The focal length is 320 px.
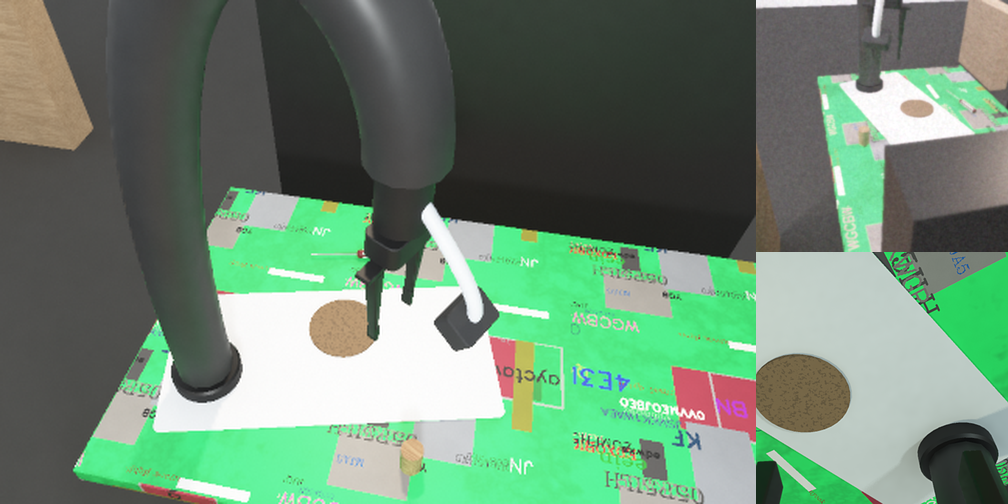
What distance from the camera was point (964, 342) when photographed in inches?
11.91

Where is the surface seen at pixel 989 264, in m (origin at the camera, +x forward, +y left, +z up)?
(0.261, -0.086, 0.091)

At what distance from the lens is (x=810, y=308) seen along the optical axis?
27.0cm

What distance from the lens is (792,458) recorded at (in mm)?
382

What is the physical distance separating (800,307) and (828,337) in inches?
1.42

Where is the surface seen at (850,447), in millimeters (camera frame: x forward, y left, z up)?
(373, 36, -81)

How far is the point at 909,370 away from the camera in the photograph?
0.314 m

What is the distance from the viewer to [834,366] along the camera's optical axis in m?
0.306

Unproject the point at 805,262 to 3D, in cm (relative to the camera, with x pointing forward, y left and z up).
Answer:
(24.8, 6.0, 9.0)

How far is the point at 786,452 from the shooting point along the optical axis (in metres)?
0.375

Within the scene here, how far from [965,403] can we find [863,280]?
171 mm

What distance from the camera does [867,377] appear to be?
1.037 feet

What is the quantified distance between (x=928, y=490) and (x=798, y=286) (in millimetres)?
311

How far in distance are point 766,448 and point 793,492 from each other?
0.088 meters

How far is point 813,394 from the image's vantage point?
320 millimetres

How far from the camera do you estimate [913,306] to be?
27.6 centimetres

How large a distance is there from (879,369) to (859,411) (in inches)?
2.28
